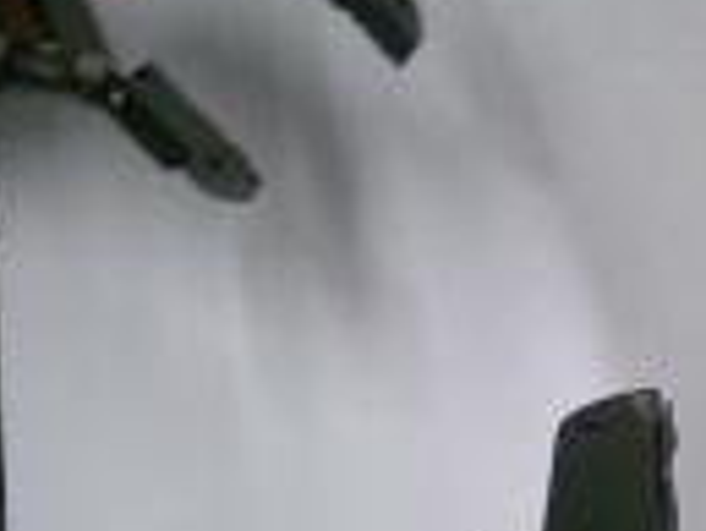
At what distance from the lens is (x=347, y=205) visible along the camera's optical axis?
403 millimetres

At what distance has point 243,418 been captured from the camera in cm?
36.4

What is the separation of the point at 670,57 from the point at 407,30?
0.119 meters

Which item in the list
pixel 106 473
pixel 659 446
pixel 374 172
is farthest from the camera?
pixel 374 172

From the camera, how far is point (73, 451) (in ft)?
1.215

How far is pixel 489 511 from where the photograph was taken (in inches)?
12.80

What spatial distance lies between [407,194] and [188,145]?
10.2 cm

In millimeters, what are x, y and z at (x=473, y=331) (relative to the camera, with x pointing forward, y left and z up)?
(363, -37, -20)

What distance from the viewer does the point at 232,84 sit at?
1.464 feet

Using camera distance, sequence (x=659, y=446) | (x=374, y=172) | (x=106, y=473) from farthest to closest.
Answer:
(x=374, y=172) > (x=106, y=473) > (x=659, y=446)

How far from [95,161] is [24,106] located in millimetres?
41

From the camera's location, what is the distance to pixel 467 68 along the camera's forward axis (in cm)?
42.7

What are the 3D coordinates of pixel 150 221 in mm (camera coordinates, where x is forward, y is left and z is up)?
(417, 63, 13)

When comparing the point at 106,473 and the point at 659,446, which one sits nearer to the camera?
the point at 659,446

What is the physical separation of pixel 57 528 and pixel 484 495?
12.2 cm

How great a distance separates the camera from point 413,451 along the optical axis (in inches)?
13.51

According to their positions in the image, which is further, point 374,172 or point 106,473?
point 374,172

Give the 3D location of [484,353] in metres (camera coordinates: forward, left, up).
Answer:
(0.357, -0.040, -0.026)

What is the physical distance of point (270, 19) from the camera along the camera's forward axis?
462 mm

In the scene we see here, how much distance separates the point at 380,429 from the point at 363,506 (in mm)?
24

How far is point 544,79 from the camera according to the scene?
41.6 cm

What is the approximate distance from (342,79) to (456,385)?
134 mm
